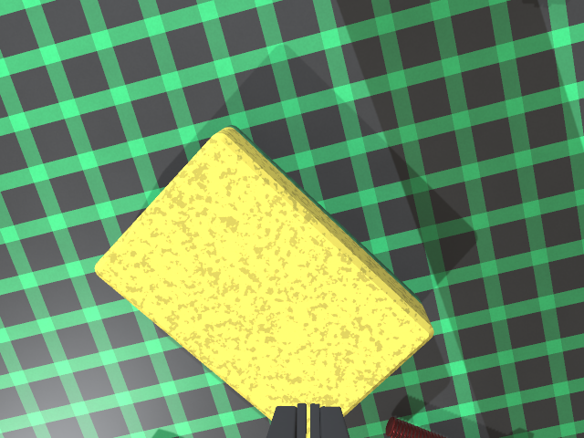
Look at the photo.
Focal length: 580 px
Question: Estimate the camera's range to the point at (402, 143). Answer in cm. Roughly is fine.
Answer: It's 20 centimetres away.

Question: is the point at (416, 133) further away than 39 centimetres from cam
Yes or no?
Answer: no

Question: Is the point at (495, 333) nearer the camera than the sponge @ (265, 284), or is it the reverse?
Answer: Closer: the sponge @ (265, 284)

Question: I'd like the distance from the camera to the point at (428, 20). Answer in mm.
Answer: It's about 192 millimetres away.

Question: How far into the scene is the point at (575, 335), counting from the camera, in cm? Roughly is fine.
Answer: That's 22 centimetres.

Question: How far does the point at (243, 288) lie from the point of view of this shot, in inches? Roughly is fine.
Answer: Looks like 7 inches.

